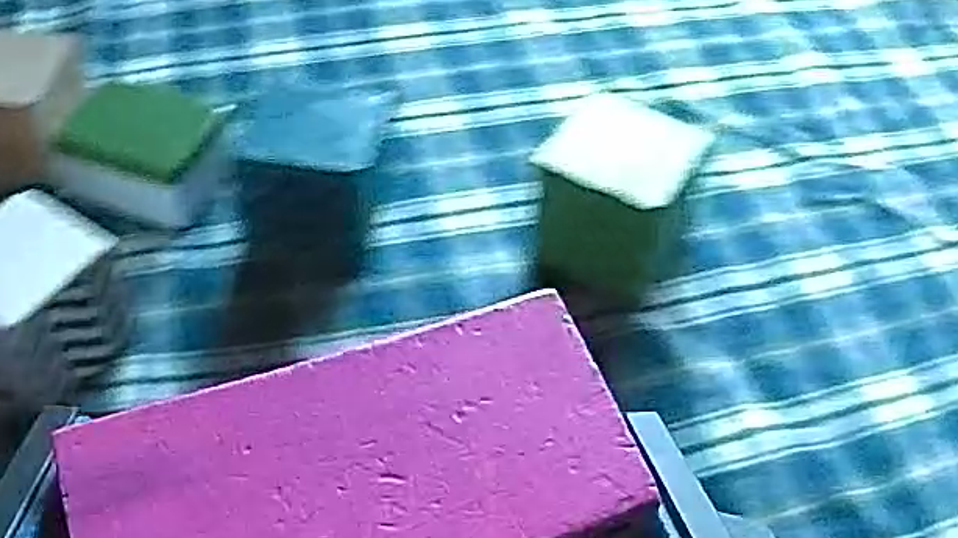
Q: If the aim is to nudge the green cube @ column 617, row 166 so it ends up further from the magenta block @ column 286, row 526, should the gripper contact the green cube @ column 617, row 166 on its left or right side from the camera's perspective?
A: left
Q: If the two were slid sideways, each keeping its distance from the camera, until they overlapped in the picture, which of the magenta block @ column 286, row 526 or the green cube @ column 617, row 166 would be partly hidden?
A: the green cube
Q: Pulled directly away from the camera, would the green cube @ column 617, row 166 lead the way ahead of the magenta block @ column 286, row 526?
A: yes
Q: To carry something from the green cube @ column 617, row 166 over to the magenta block @ column 286, row 526, which direction in the camera image does the arm travel, left or right?
A: left
